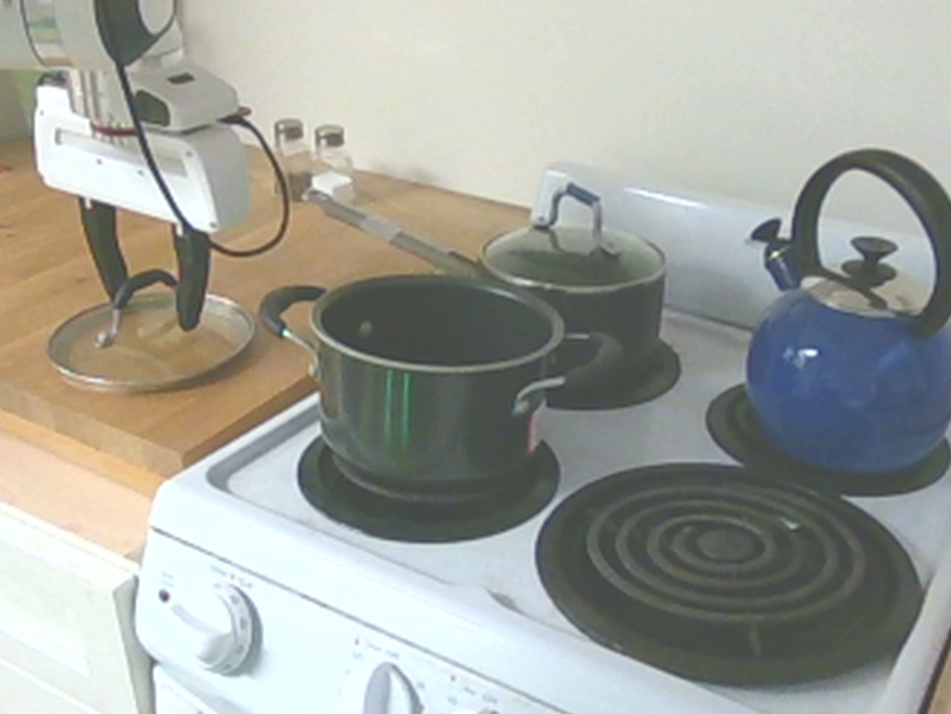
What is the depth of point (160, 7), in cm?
75.9
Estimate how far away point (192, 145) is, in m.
0.817
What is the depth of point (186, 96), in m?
0.817
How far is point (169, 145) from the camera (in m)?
0.825
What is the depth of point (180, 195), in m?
0.852
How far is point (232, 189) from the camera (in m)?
0.847
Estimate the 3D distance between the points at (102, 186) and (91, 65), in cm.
17.3
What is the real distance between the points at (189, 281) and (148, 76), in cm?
16.0
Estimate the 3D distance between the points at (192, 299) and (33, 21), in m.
0.260
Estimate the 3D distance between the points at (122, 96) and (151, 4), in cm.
9.4
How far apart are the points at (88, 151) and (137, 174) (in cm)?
5.4
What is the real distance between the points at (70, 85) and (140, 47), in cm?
11.9
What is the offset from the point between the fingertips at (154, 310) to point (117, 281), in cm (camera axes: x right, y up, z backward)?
-3.4, 2.5, -0.8
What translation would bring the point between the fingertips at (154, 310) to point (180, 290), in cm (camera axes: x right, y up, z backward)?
3.4, 1.3, 4.5
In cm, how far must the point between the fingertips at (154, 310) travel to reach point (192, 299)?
5.9
